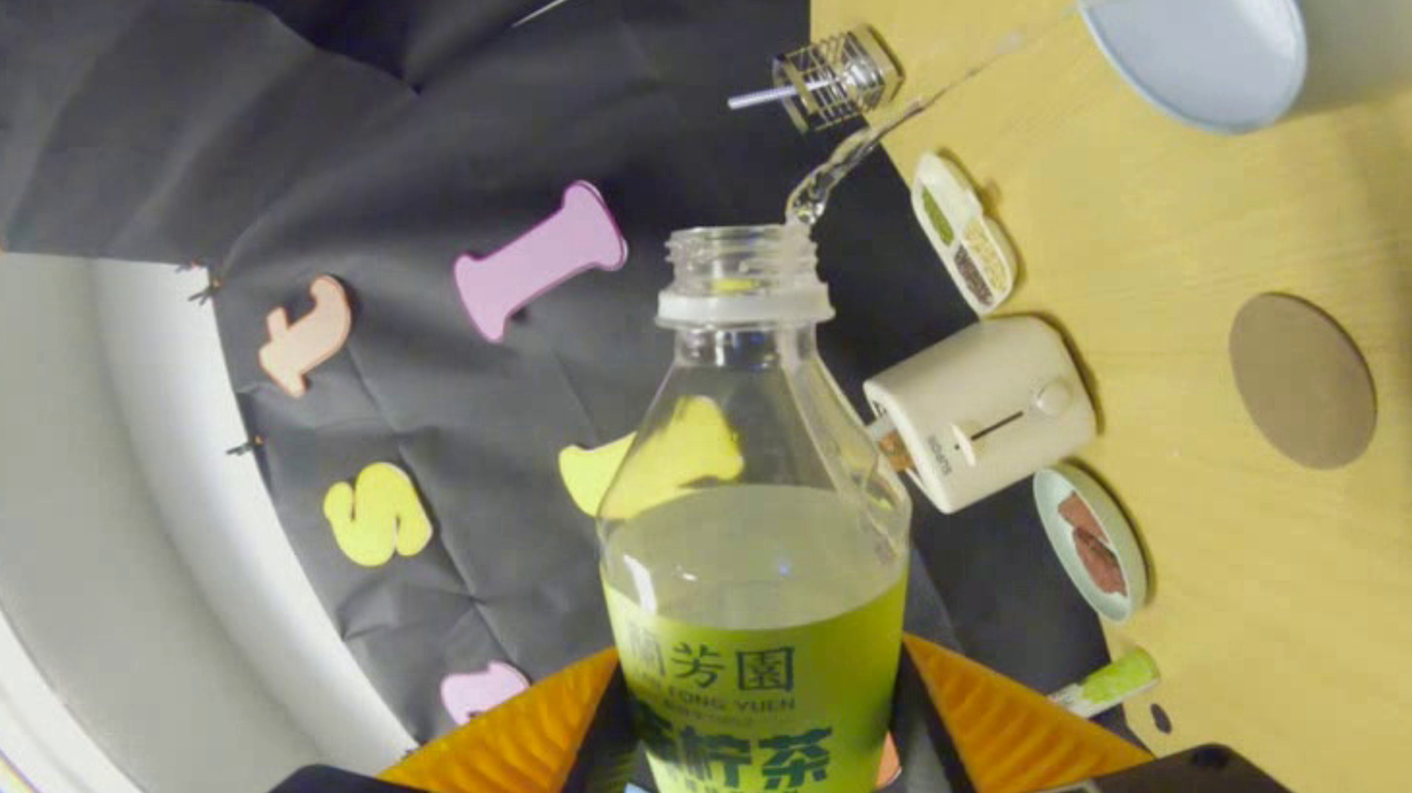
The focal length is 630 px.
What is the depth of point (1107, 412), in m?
0.587
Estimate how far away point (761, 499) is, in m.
0.096
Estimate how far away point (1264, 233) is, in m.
0.221
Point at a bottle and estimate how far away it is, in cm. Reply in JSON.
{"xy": [753, 530], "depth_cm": 9.4}
